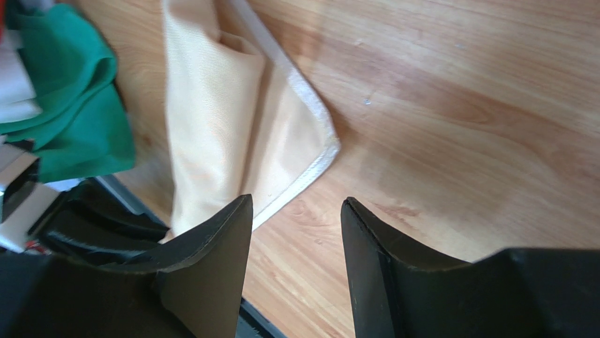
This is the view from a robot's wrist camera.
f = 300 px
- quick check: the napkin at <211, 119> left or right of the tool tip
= left
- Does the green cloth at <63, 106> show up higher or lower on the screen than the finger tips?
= higher
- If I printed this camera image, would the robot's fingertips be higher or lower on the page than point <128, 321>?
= higher
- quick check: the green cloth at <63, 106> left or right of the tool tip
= left
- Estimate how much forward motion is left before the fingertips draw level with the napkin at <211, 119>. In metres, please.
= 0.045
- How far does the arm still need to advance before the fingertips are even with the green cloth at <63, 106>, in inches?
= 5.8
